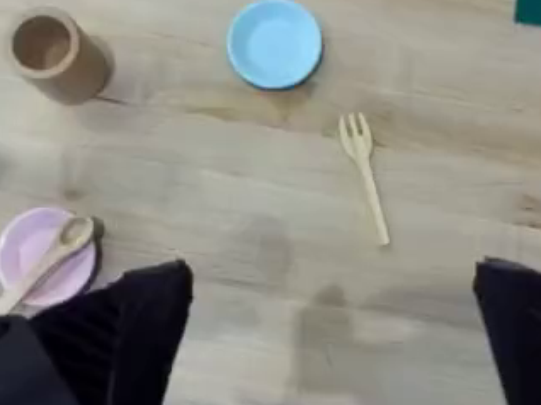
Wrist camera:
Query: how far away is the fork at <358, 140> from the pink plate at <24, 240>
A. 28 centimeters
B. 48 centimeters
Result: A
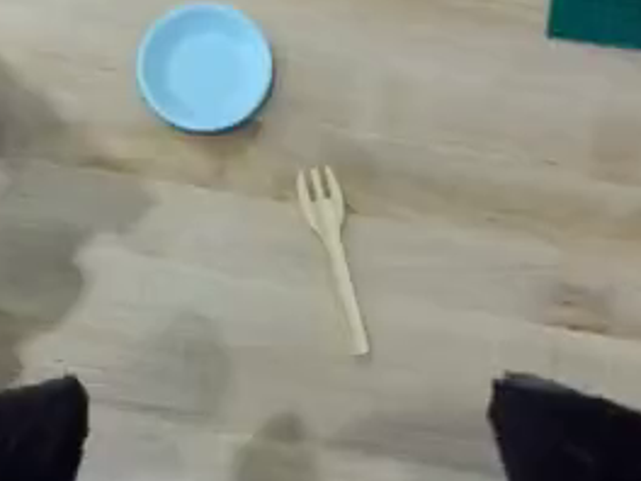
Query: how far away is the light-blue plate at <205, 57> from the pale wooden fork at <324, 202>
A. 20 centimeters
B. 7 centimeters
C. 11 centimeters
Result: C
